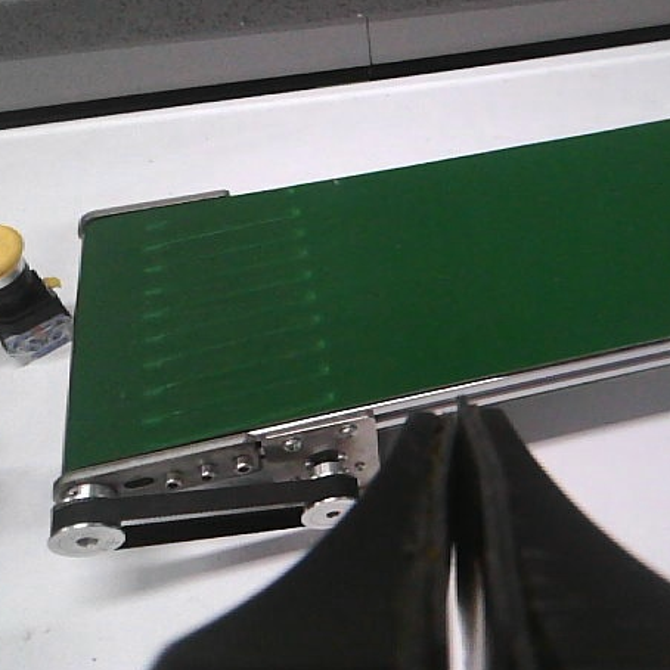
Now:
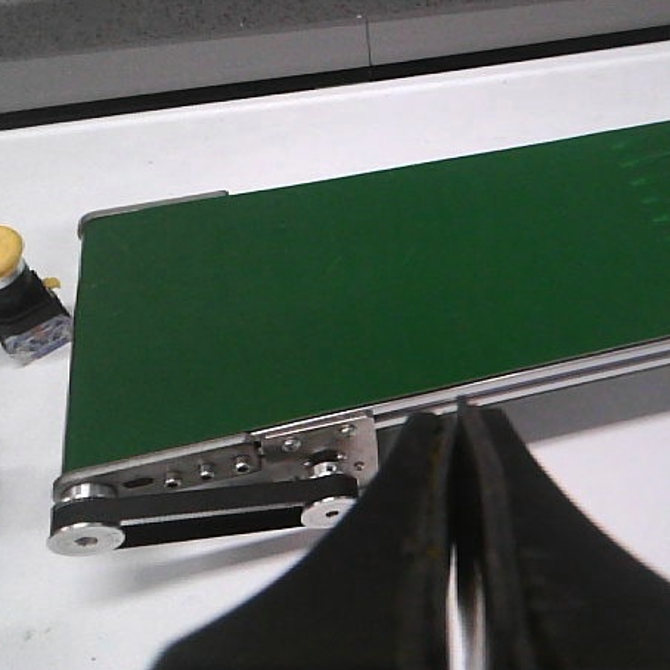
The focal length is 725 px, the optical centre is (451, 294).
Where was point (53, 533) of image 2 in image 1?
[54, 534]
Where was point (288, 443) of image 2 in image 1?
[289, 443]
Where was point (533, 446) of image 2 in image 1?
[533, 446]
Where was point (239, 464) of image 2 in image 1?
[240, 464]
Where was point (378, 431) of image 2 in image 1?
[379, 431]
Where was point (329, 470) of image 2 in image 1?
[330, 470]
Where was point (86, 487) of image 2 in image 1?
[87, 487]
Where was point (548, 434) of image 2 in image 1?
[547, 434]
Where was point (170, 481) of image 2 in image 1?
[170, 482]
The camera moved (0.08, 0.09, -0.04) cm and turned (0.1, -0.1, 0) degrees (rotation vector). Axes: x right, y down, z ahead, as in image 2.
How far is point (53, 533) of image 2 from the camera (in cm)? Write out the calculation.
Same point in image 1: (54, 534)
Lens distortion: small
Without the rotation = (54, 534) rotated by (-0.1, 0.1, 0) degrees = (55, 535)
Parallax in x = 55 − 53 = 2 px, too small to triangulate
Estimated depth ≈ 28.3 cm
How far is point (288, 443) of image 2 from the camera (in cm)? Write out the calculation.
Same point in image 1: (289, 443)
Lens distortion: small
Without the rotation = (289, 443) rotated by (-0.1, 0.1, 0) degrees = (290, 444)
Parallax in x = 290 − 288 = 2 px, too small to triangulate
Estimated depth ≈ 31.7 cm
